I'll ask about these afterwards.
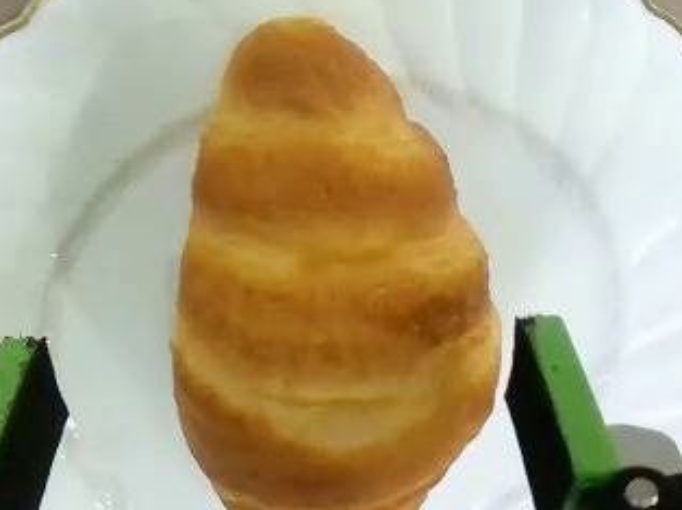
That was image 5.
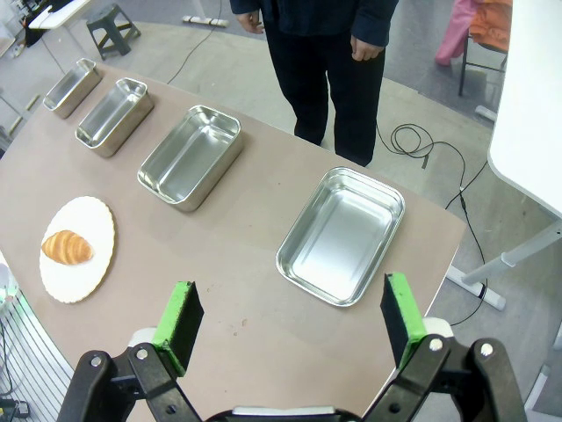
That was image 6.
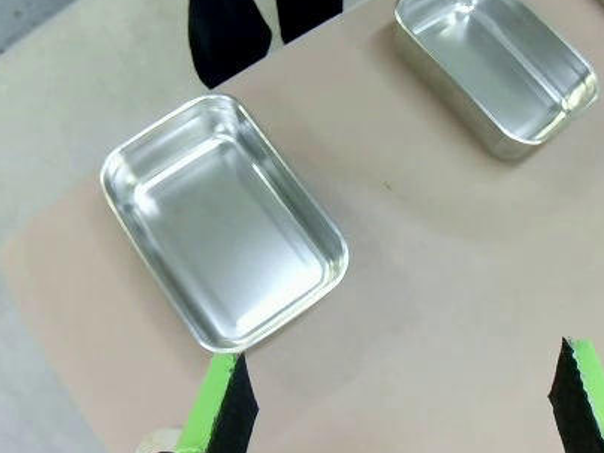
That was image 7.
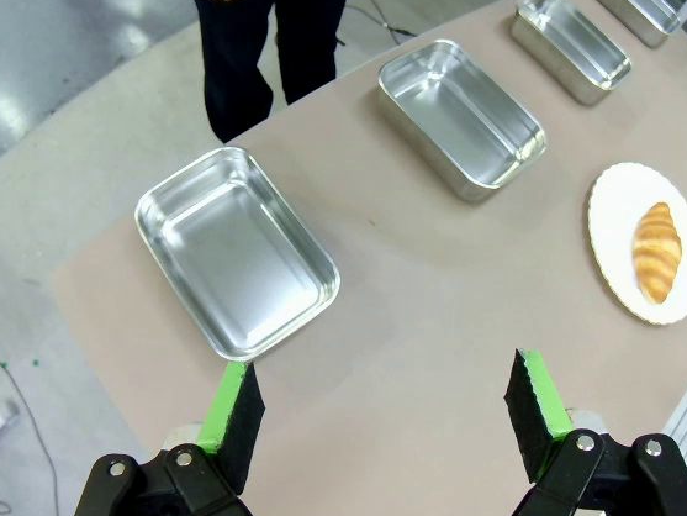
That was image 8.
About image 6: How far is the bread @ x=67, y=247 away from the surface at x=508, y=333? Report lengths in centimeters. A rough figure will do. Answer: 156 centimetres
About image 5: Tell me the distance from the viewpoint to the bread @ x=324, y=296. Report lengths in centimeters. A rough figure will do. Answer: 13 centimetres
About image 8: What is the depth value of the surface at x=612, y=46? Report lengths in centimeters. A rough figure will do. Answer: 54 centimetres
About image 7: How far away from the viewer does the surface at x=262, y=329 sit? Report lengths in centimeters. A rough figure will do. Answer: 38 centimetres
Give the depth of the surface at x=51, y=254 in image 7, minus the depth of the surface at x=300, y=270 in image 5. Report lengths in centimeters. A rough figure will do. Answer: 30 centimetres
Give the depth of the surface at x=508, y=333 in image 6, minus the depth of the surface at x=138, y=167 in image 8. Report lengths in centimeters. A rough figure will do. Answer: -36 centimetres
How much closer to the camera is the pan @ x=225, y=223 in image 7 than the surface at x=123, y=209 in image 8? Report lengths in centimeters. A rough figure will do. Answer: 92 centimetres
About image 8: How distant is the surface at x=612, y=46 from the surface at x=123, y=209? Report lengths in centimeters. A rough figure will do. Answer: 142 centimetres
